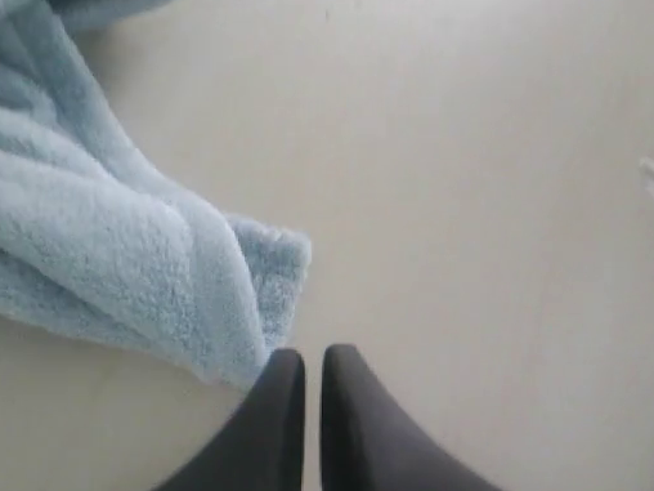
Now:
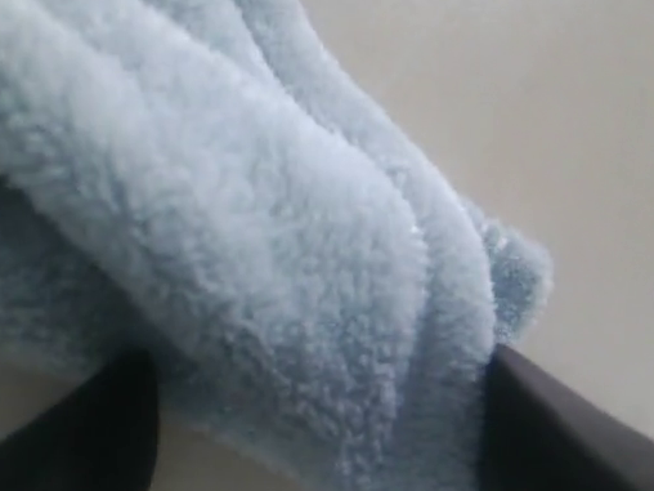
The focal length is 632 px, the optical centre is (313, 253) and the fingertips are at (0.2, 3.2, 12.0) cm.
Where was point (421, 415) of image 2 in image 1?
[208, 300]
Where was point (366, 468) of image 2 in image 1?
[186, 330]
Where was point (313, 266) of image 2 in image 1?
[116, 239]
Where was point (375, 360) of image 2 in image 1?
[165, 275]
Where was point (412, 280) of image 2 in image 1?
[179, 238]
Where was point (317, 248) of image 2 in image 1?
[117, 231]
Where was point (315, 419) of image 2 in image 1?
[142, 307]
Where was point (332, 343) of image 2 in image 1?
[136, 270]
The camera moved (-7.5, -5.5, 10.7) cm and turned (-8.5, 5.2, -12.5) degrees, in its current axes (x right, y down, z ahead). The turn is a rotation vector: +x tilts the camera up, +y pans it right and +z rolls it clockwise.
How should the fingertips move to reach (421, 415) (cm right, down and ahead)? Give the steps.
Same point in image 1: (208, 300)
Lens distortion: small
Without the rotation = (208, 300) rotated by (8.5, -5.2, 12.5) degrees = (150, 176)
Disparity in x = 150 - 421 = -271 px
Pixels from centre = 150 - 313 = -163 px
Depth = (focal length · move right - pixels from centre · move ahead) / disparity = (632 · (-7.5) - (-163) · 10.7) / (-271) = (-4740 - (-1744.1)) / (-271) = -2995.9 / (-271) = 11.1 cm
Right of the camera = (x - centre x) · depth / focal length = (421 - 313) · 11.1 / 632 = 1.9 cm
Down from the camera = (y - centre y) · depth / focal length = (415 - 253) · 11.1 / 632 = 2.8 cm
From the fingertips = (right, down, depth) - fingertips = (1.9, 2.8, 11.1) - (0.2, 3.2, 12.0) = (1.7, -0.4, -0.9) cm
Between the fingers? yes
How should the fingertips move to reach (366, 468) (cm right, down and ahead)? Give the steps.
Same point in image 1: (186, 330)
Lens distortion: small
Without the rotation = (186, 330) rotated by (8.5, -5.2, 12.5) degrees = (122, 201)
Disparity in y = 201 - 468 = -267 px
Pixels from centre = 201 - 253 = -52 px
Depth = (focal length · move down - pixels from centre · move ahead) / disparity = (632 · (-5.5) - (-52) · 10.7) / (-267) = (-3476 - (-556.4)) / (-267) = -2919.6 / (-267) = 10.9 cm
Right of the camera = (x - centre x) · depth / focal length = (366 - 313) · 10.9 / 632 = 0.9 cm
Down from the camera = (y - centre y) · depth / focal length = (468 - 253) · 10.9 / 632 = 3.7 cm
From the fingertips = (right, down, depth) - fingertips = (0.9, 3.7, 10.9) - (0.2, 3.2, 12.0) = (0.7, 0.5, -1.1) cm
Between the fingers? yes
